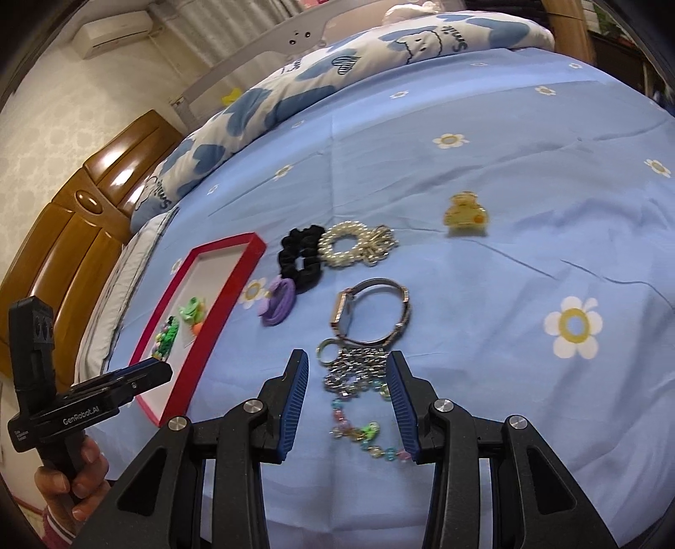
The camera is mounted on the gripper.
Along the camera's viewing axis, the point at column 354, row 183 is 34.0 centimeters out.
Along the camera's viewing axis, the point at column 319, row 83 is 64.8 centimeters out.
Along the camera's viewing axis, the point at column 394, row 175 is 31.0 centimeters out.
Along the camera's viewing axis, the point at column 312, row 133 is 55.8 centimeters out.
